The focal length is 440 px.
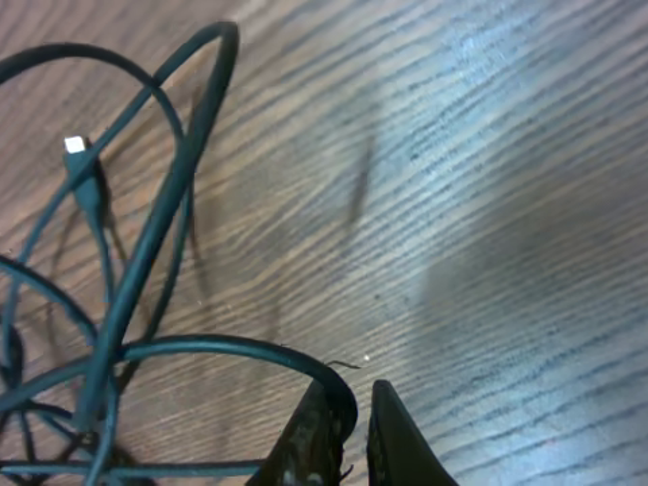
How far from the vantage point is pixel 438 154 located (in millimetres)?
149

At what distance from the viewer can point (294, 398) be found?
19.1 centimetres

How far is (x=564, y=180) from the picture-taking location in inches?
5.31

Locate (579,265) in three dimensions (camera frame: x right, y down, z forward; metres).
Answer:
(0.085, 0.007, 0.138)

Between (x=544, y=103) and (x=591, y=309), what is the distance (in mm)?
70

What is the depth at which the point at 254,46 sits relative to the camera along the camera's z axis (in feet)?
0.550

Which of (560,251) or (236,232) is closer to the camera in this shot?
(560,251)

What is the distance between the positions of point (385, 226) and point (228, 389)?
10.7cm

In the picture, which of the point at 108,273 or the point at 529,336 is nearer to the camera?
the point at 529,336

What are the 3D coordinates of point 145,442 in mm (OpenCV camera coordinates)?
(-90, 101, 230)

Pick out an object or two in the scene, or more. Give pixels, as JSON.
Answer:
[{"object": "cable", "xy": [205, 348]}]

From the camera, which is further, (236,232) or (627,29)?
(236,232)

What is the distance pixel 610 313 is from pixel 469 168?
68mm

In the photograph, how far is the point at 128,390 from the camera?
0.747 feet

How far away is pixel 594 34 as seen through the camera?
124 mm

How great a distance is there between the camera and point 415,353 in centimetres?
16.6

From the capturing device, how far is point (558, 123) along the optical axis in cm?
13.3

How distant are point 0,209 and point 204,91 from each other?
0.453 feet
